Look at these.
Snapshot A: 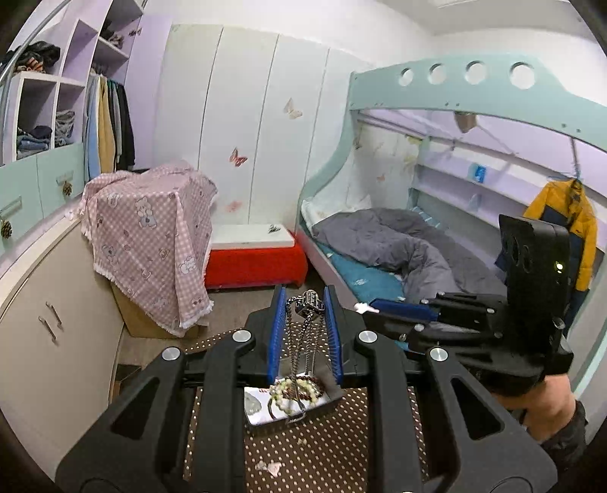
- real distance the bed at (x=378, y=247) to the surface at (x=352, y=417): 1.1 meters
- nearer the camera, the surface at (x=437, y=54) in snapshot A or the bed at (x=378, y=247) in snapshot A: The bed at (x=378, y=247) in snapshot A
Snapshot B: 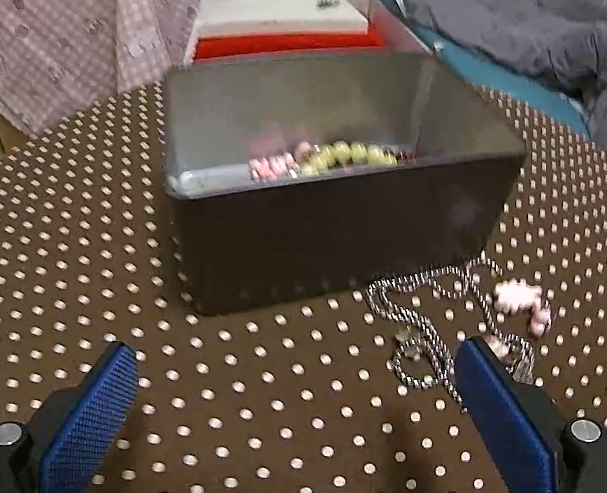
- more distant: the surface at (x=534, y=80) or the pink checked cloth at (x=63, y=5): The surface at (x=534, y=80)
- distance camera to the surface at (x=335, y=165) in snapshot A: 1.7 meters
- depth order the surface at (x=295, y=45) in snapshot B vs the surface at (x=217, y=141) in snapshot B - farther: The surface at (x=295, y=45) in snapshot B
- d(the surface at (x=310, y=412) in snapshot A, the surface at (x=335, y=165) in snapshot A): 1.7 meters
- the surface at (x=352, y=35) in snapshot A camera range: 1.3 meters
